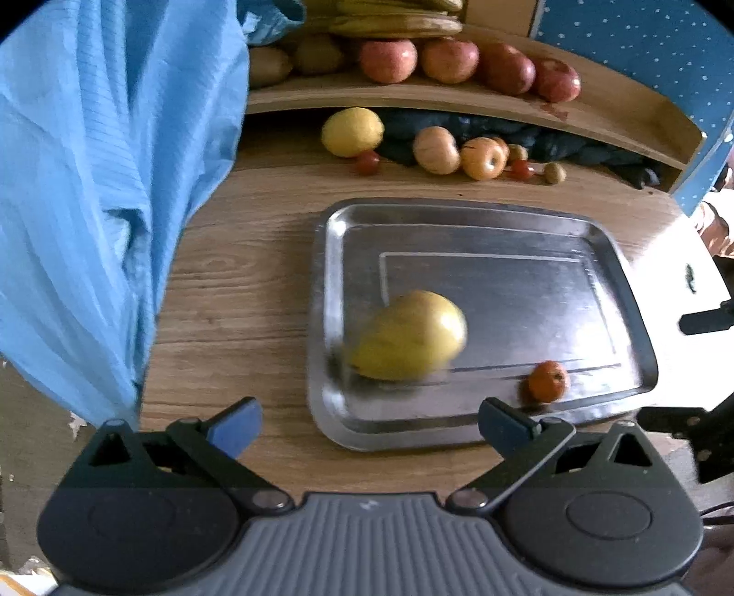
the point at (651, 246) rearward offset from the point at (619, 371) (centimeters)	7.7
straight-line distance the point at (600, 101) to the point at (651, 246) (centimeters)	24.0
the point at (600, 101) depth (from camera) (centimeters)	34.5
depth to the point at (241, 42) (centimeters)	22.4
